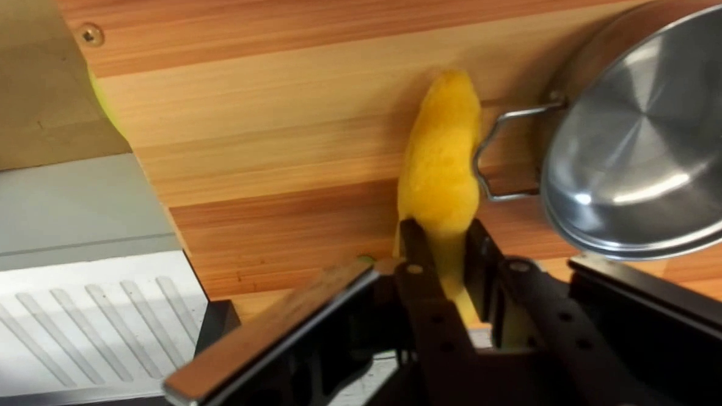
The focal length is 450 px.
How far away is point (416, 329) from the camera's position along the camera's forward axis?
0.305ft

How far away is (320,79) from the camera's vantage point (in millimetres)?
162

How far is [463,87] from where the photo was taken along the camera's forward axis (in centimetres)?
15.6

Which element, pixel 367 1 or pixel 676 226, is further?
pixel 676 226

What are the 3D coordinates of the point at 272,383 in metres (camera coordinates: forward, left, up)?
(0.093, 0.018, -0.037)

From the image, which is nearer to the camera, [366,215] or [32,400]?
[366,215]

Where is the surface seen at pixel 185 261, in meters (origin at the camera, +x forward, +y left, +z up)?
(0.219, 0.084, -0.028)

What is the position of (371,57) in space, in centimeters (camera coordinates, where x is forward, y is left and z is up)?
(15.7, -0.4, 5.1)

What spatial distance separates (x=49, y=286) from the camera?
232 millimetres

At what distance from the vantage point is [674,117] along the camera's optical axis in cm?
16.4

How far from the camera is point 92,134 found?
0.926ft

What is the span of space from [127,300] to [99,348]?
0.053 metres

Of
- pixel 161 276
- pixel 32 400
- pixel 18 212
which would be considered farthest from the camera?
pixel 32 400

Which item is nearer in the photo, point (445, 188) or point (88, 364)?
point (445, 188)

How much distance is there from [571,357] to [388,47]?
0.114 meters

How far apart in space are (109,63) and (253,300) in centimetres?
13.0

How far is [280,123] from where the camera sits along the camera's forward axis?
17.2 centimetres

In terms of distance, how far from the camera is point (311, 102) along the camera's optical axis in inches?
6.58

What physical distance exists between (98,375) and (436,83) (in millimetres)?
267

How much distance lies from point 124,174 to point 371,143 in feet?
0.570

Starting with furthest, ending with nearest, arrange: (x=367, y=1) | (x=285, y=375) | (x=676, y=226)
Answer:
(x=676, y=226), (x=367, y=1), (x=285, y=375)

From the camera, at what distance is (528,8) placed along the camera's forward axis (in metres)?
0.147

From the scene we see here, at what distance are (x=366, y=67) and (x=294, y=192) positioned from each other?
0.063 metres
